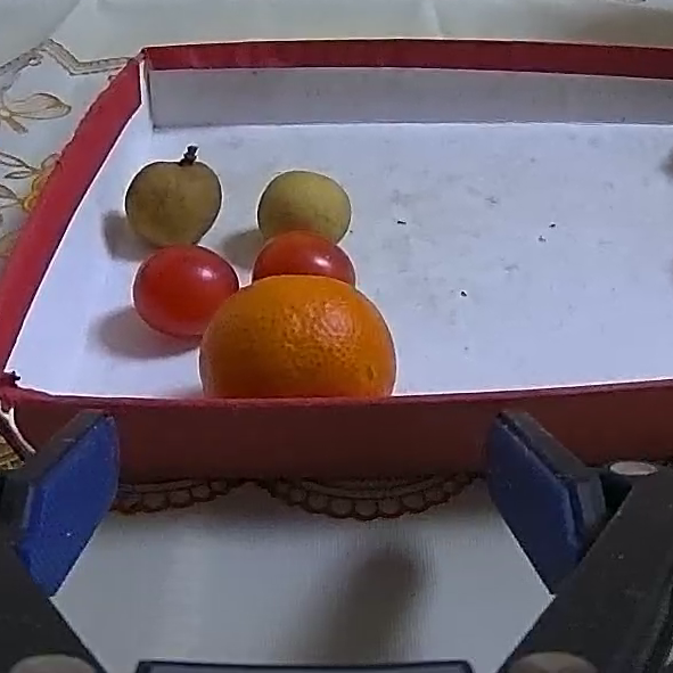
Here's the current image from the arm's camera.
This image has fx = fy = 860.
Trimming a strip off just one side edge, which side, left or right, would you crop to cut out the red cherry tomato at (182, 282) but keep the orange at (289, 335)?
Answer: left
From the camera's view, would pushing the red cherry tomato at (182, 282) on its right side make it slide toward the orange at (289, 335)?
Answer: no
